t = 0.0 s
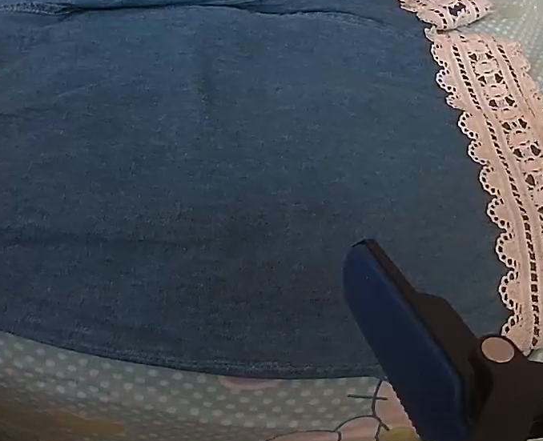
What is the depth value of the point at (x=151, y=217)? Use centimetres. 19.5
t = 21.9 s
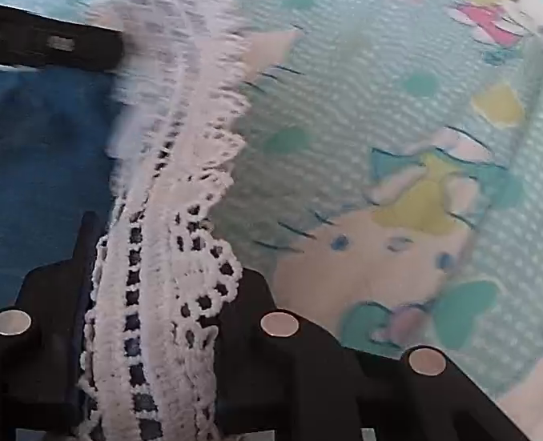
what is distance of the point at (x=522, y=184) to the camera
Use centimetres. 20.0
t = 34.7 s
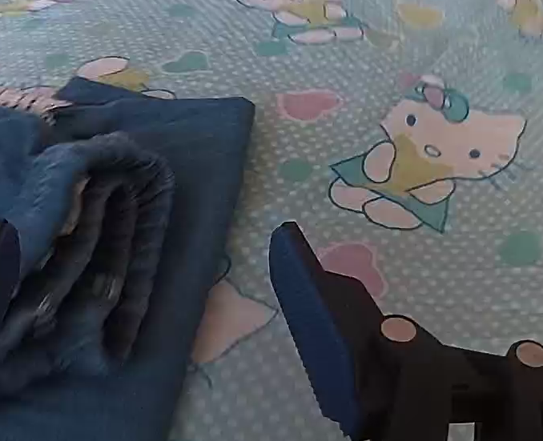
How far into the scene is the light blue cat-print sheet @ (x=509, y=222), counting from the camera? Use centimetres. 23.2
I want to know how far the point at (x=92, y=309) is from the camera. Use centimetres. 17.5
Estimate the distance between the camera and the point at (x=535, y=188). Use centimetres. 24.3
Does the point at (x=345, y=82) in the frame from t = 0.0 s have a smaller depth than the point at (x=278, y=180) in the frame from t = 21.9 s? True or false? false
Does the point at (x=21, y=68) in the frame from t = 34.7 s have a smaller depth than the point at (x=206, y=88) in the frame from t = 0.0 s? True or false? false
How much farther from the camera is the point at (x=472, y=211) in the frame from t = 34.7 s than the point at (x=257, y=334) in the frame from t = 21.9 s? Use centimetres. 15.3
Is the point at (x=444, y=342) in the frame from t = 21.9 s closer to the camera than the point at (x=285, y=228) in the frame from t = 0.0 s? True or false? true
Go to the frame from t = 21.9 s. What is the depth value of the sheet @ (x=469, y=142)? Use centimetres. 22.1
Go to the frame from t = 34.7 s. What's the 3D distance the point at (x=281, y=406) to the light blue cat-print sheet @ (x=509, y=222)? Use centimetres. 14.2
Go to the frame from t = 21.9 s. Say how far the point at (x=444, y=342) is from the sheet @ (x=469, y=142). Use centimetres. 10.1
